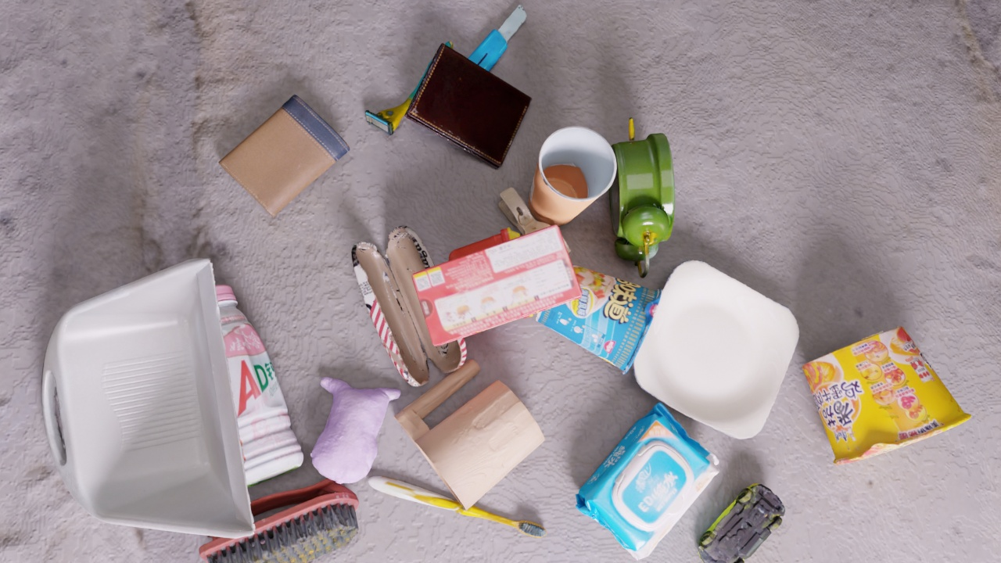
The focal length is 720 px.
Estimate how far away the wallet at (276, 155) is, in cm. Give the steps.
Opposite edges: (245, 189), (323, 119)
Real span parallel to the image plane: about 11.4 cm
Span in pixels = sqrt((323 - 245)^2 + (189 - 119)^2) = 105 px
Depth = focal length * real span / span in pixels = 720 * 11.4 / 105 = 78.2 cm
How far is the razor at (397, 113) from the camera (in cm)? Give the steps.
Opposite edges: (449, 41), (386, 133)
Real span parallel to the image plane: about 12.7 cm
Span in pixels = sqrt((449 - 386)^2 + (133 - 41)^2) = 112 px
Depth = focal length * real span / span in pixels = 720 * 12.7 / 112 = 81.6 cm
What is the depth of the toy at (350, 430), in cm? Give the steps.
Opposite edges: (360, 388), (343, 484)
Real span parallel to the image plane: about 9.7 cm
Span in pixels = sqrt((360 - 343)^2 + (484 - 388)^2) = 97 px
Depth = focal length * real span / span in pixels = 720 * 9.7 / 97 = 72.0 cm
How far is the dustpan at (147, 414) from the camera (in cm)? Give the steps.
Opposite edges: (184, 262), (184, 534)
Real span parallel to the image plane: about 23.7 cm
Span in pixels = 534 - 262 = 272 px
Depth = focal length * real span / span in pixels = 720 * 23.7 / 272 = 62.7 cm
